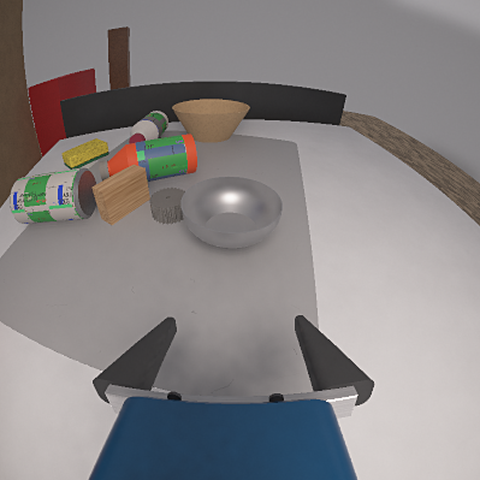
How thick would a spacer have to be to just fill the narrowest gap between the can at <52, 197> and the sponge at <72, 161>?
Roughly 116 mm

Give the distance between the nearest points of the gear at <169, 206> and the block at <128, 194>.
Roughly 23 mm

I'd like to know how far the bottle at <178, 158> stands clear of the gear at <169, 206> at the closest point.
Roughly 49 mm

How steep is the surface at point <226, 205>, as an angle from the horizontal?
Roughly 39°

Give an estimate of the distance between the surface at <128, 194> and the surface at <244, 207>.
Roughly 149 mm

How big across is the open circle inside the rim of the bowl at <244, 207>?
Roughly 105 mm

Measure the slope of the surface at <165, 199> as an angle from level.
Roughly 1°

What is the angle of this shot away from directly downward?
Roughly 48°

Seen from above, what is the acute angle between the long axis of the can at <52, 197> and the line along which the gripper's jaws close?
Roughly 7°

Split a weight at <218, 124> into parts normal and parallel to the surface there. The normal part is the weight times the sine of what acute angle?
Roughly 28°

